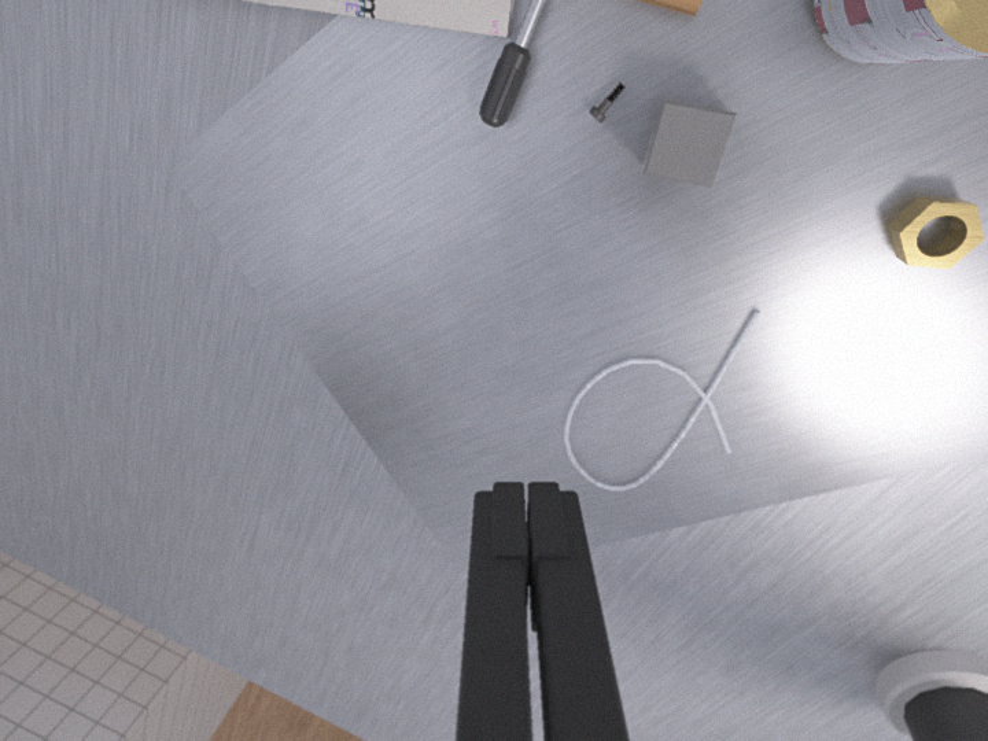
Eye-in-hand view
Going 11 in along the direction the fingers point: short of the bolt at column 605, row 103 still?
no

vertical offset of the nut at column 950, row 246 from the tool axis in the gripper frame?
up by 1.2 in

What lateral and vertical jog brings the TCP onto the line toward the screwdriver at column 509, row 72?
left by 0.1 in; up by 4.4 in

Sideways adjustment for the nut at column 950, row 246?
right by 8.8 in

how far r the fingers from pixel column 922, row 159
11.4 in

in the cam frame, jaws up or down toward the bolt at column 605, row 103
up

